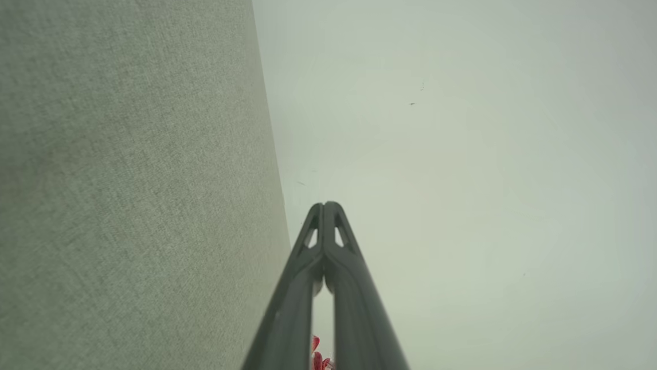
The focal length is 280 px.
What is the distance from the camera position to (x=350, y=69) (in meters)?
0.445

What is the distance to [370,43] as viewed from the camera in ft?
1.407

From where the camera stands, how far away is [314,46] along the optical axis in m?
0.443

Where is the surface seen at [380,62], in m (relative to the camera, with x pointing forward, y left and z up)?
(0.435, -0.080, 0.187)

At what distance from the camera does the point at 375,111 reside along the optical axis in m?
0.460

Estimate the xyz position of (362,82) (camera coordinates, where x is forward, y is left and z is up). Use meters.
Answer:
(0.449, -0.053, 0.162)

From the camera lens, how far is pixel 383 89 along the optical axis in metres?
0.451

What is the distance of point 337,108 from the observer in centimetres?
47.2

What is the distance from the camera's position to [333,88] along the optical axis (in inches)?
18.19

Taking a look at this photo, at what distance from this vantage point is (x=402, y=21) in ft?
1.383

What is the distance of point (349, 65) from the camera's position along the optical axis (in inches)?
17.46
